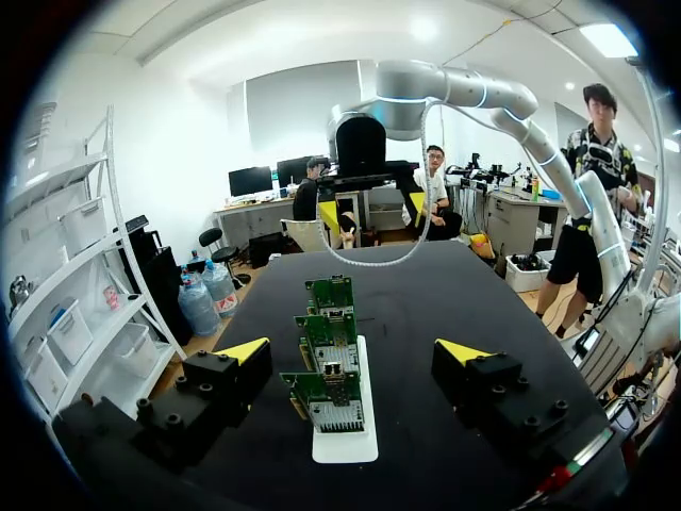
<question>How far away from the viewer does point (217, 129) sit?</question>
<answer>7.5 ft</answer>
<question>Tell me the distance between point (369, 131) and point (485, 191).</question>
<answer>6.8 ft</answer>
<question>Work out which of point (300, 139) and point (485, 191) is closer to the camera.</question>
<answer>point (485, 191)</answer>
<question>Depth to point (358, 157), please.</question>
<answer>0.9 ft</answer>
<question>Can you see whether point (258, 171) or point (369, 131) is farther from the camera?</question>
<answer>point (258, 171)</answer>
